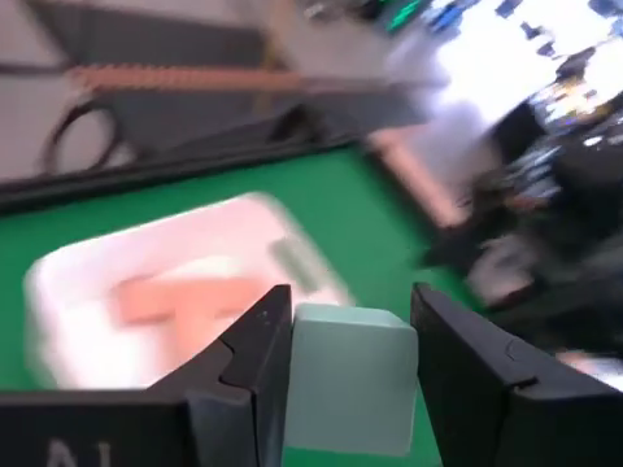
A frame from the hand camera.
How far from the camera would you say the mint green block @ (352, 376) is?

It's roughly 10cm from the lens.

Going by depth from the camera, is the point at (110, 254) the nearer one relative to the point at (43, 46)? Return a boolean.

true

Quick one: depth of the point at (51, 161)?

Depth: 125cm.

